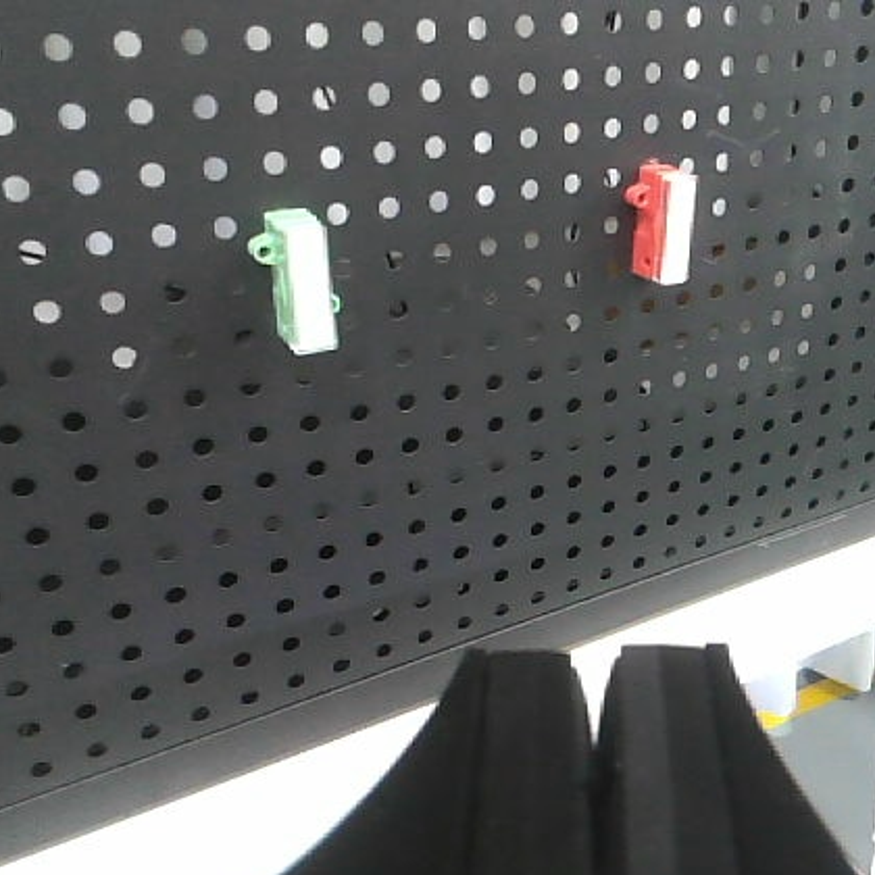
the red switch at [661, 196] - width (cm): 1.9
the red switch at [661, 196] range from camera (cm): 33.6
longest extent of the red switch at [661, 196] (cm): 3.8
